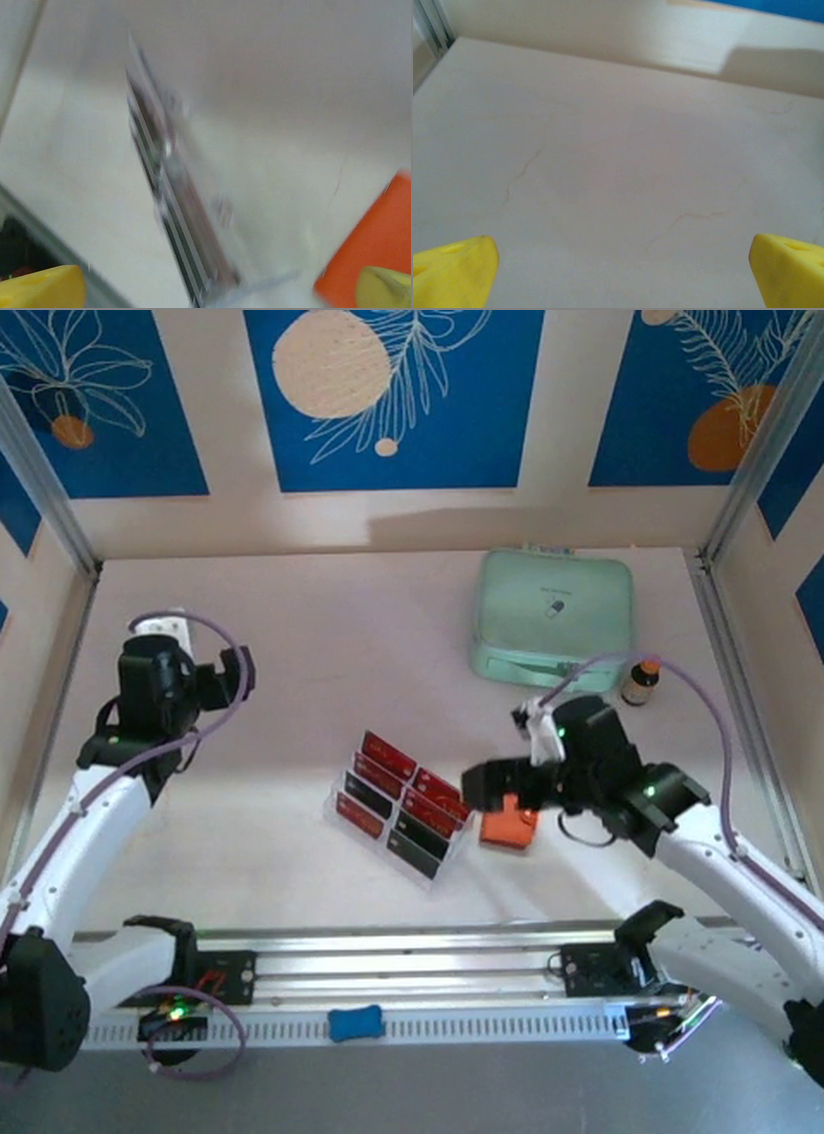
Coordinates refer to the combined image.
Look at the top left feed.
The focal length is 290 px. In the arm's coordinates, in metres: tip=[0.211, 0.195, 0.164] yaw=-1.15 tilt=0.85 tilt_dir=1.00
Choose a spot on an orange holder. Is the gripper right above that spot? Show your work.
Orange holder: at (383, 250)
Where the gripper would land: (325, 257)
Offset right in the picture ≈ 0.040 m
Offset up in the picture ≈ 0.007 m
Picture right, in the arm's axes = (cos(yaw), sin(yaw)) = (cos(-1.15), sin(-1.15)) = (0.408, -0.913)
Picture up, in the arm's axes = (-sin(yaw), cos(yaw)) = (0.913, 0.408)
Move = offset right × picture right + offset up × picture up = 0.040 × (0.408, -0.913) + 0.007 × (0.913, 0.408) = (0.023, -0.034) m
Target = tip + move = (0.211, 0.195) + (0.023, -0.034) = (0.234, 0.161) m
Length of the move = √(0.023² + (-0.034)²) = 0.041 m
Lined up (within 0.02 m)? 0.041 ≥ 0.02, so no
